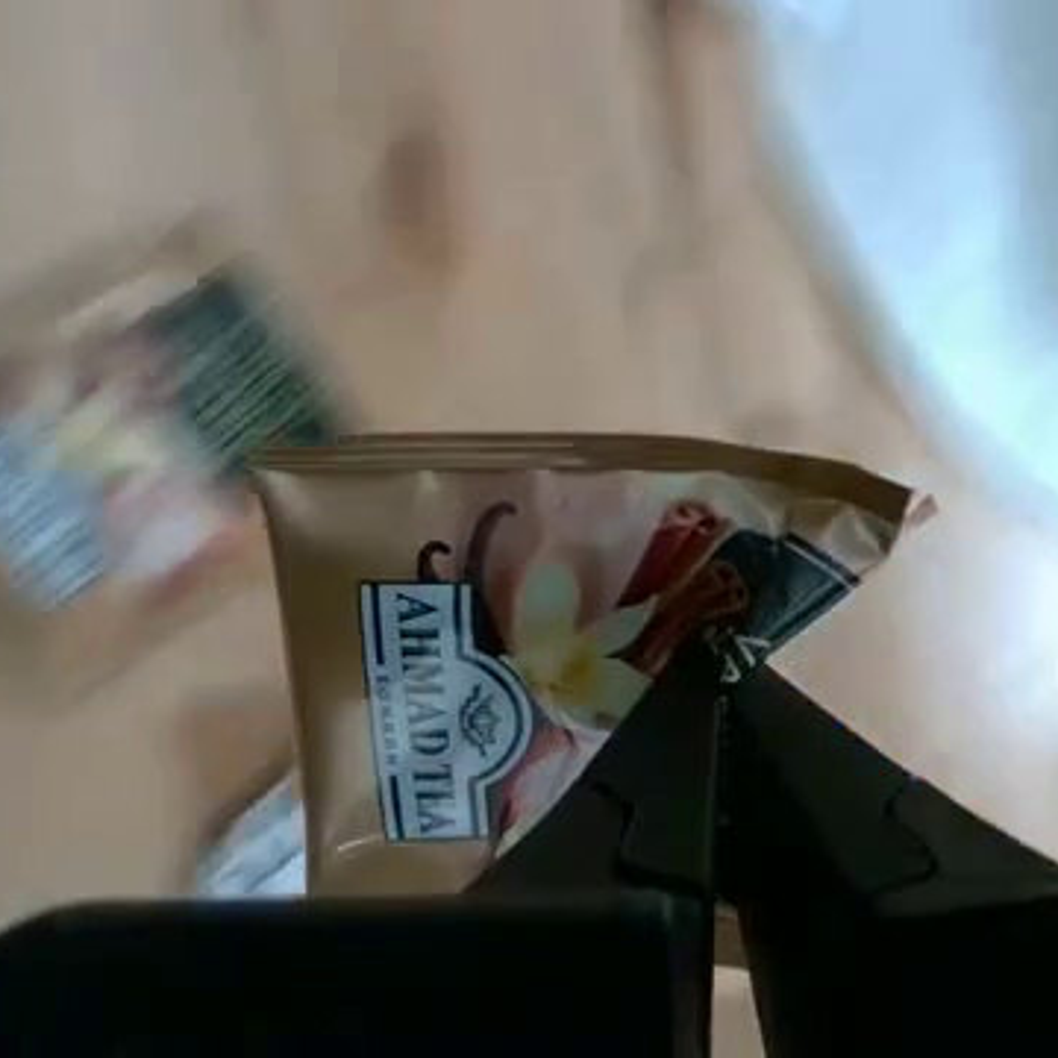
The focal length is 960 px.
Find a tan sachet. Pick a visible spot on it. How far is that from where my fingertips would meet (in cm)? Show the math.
Where the fingertips would meet: pixel (733, 697), depth: about 10.9 cm
Tan sachet: pixel (506, 562), depth: about 10.4 cm
Forward = object depth - fingertip depth = 10.4 - 10.9 = -0.5 cm
Right of the fingertips: about -2.5 cm
Down from the fingertips: about -1.5 cm
Total distance = sqrt(forward^2 + right^2 + down^2) = sqrt((-0.5)^2 + (-2.5)^2 + (-1.5)^2) = 3.0 cm
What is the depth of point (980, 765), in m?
0.289
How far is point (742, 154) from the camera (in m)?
0.265
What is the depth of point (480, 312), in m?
0.227
